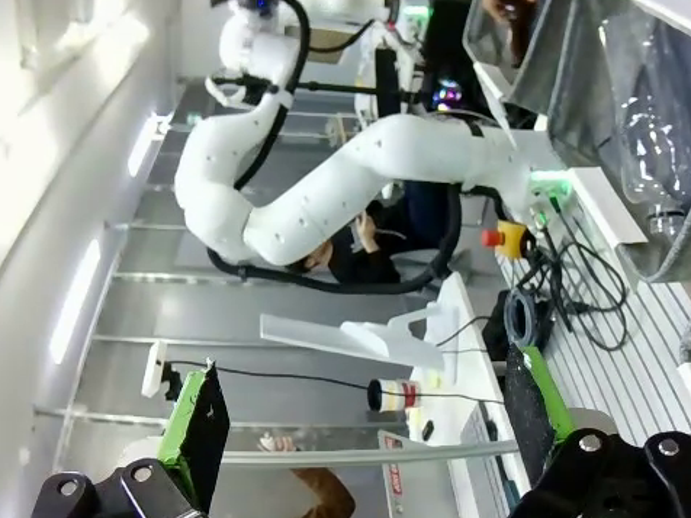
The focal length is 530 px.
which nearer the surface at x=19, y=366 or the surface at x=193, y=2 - the surface at x=19, y=366
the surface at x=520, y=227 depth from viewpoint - 107 cm
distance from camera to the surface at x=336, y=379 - 318 cm
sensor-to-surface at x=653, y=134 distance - 51 cm
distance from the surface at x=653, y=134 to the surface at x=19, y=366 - 273 cm
